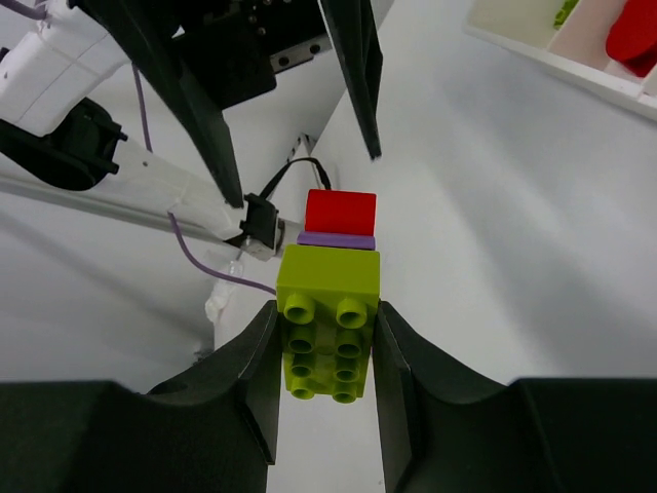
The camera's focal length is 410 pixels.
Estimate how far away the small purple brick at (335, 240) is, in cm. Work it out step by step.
Real span ≈ 3.0 cm
Edges: (298, 237), (375, 244)
Apparent span = √((375 - 298)² + (244 - 237)²) = 77 px
Distance = focal length · real span / apparent span = 410 · 3.0 / 77 = 16.0 cm
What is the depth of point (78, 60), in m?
0.322
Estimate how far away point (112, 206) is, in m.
0.874
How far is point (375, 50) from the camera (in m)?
0.229
